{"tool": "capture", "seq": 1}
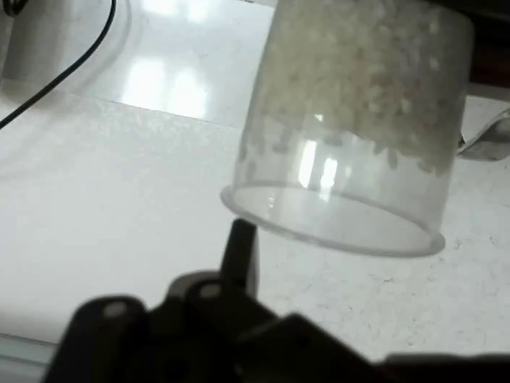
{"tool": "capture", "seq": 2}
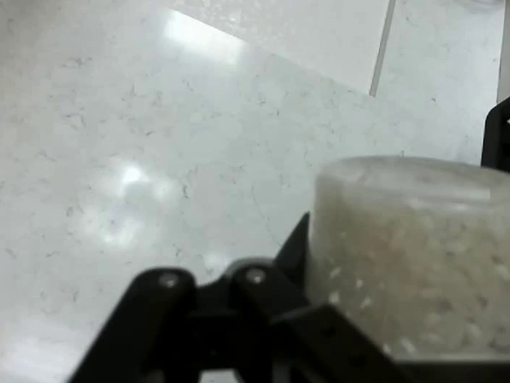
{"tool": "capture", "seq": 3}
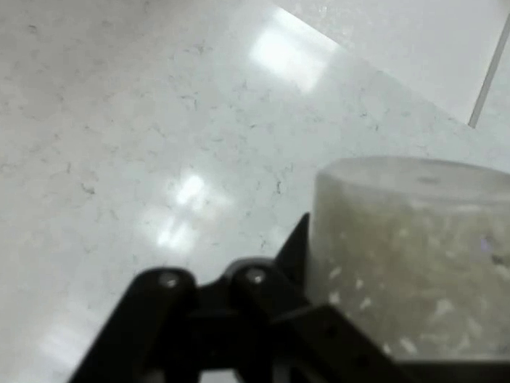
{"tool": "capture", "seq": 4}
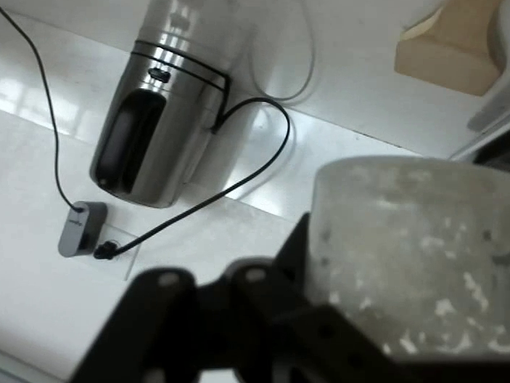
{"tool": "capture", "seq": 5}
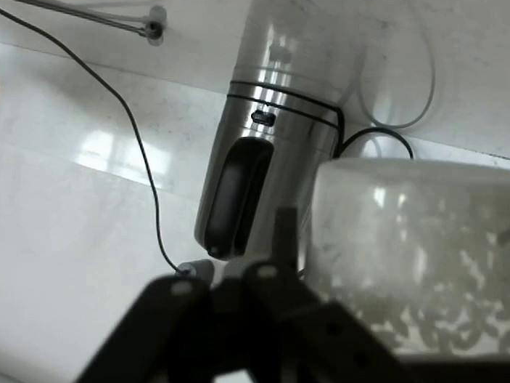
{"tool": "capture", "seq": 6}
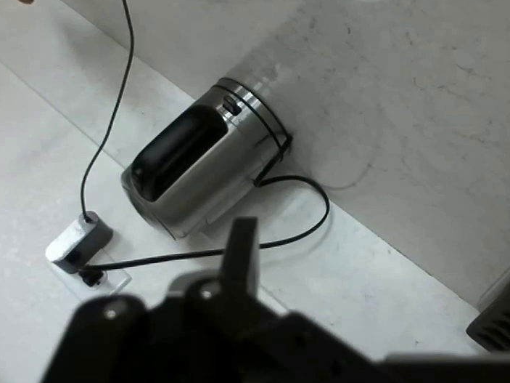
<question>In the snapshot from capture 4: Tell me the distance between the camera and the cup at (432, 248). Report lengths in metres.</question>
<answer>0.114 meters</answer>
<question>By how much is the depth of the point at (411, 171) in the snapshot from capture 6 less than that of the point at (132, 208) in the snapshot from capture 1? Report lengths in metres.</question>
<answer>0.195 meters</answer>
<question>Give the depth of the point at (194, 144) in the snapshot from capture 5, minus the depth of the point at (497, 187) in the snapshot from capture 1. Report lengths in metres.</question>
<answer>0.118 meters</answer>
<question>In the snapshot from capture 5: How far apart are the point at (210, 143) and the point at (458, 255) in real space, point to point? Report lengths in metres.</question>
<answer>0.648 meters</answer>
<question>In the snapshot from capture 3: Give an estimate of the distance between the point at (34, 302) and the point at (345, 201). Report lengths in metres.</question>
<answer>0.341 meters</answer>
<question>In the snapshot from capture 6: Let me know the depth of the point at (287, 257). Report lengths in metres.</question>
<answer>0.724 meters</answer>
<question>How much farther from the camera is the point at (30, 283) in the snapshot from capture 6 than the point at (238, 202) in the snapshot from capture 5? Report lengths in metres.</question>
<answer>0.257 meters</answer>
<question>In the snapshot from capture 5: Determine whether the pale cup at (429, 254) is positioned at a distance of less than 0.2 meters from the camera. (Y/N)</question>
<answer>Y</answer>
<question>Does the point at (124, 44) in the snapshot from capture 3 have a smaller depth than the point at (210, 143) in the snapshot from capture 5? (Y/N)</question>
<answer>Y</answer>
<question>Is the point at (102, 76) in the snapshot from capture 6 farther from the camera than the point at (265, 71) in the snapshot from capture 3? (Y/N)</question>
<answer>Y</answer>
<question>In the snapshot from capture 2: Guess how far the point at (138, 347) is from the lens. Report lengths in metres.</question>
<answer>0.099 meters</answer>
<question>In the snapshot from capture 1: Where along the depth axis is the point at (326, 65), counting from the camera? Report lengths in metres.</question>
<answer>0.130 meters</answer>
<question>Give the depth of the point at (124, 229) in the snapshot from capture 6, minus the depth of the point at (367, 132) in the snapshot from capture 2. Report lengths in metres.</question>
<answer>0.243 meters</answer>
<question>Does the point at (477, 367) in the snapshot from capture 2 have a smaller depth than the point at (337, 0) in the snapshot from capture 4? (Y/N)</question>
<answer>Y</answer>
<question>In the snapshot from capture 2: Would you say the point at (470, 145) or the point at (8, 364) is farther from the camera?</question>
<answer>the point at (470, 145)</answer>
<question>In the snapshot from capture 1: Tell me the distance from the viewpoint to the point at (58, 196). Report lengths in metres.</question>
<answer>0.722 meters</answer>
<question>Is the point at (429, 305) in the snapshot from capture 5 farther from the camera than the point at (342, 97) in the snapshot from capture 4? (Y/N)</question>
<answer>N</answer>
